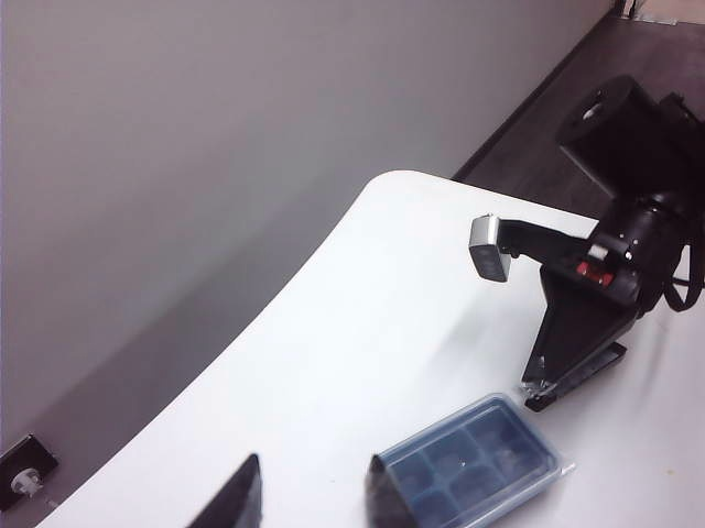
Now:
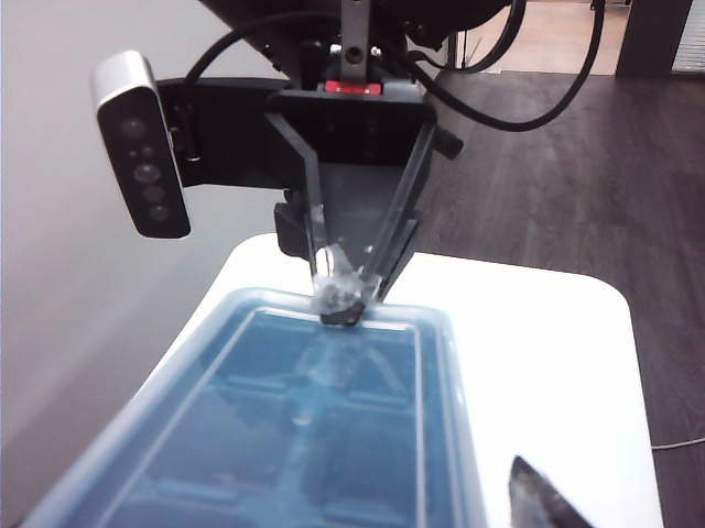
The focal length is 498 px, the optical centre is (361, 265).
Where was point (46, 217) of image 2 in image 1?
[200, 124]
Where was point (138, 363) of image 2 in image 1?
[258, 275]
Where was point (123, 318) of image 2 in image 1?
[252, 231]
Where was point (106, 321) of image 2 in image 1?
[237, 232]
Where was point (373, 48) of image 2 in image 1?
moved
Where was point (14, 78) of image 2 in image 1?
out of view
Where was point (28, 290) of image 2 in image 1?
[177, 191]
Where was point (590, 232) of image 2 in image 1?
out of view
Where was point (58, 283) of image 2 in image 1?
[203, 189]
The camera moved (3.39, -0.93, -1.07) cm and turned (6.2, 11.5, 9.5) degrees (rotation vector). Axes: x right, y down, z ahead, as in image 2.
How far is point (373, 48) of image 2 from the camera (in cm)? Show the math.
In image 1: it moved, so can't triangulate
Depth ≈ 17.3 cm
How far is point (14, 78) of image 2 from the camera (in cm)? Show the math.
In image 1: out of view, so can't triangulate
Depth ≈ 62.6 cm
